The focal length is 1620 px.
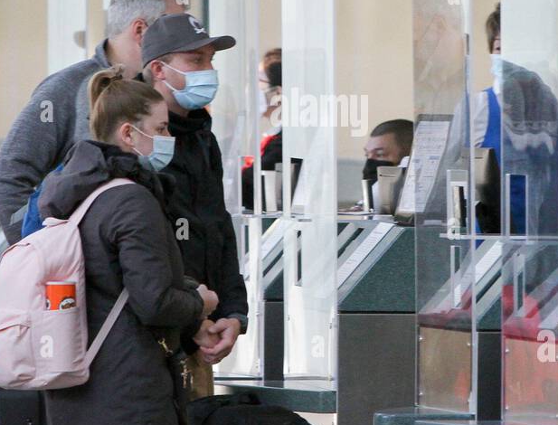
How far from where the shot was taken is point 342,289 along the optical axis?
4770 mm

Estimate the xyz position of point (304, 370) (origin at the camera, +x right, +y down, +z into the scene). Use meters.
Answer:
(0.08, 0.48, 4.91)

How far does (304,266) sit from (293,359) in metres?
0.29

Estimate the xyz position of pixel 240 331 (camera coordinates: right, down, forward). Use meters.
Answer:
(-0.10, 0.30, 4.16)

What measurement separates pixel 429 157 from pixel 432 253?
262mm

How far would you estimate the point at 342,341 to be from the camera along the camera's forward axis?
4724 millimetres

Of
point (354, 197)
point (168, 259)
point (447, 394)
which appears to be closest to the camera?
point (168, 259)

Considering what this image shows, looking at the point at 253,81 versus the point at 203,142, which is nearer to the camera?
the point at 203,142

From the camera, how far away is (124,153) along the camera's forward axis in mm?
3814

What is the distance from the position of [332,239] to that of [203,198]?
68cm

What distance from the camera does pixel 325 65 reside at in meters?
4.73

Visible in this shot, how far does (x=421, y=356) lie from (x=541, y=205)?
603 mm

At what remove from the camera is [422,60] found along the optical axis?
14.4 feet

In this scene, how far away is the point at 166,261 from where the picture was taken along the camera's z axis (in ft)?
12.2

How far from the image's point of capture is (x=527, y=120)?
13.5 feet

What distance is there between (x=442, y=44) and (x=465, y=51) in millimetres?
79

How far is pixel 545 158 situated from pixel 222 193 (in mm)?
859

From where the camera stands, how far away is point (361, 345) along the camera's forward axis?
15.5ft

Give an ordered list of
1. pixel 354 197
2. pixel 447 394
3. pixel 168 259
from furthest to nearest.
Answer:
pixel 354 197
pixel 447 394
pixel 168 259

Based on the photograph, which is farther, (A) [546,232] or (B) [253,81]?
(B) [253,81]

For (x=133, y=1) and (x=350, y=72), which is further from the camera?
(x=350, y=72)

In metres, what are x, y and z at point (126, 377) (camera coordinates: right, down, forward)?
(-0.35, 0.38, 3.75)

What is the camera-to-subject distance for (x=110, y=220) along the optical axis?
12.2ft
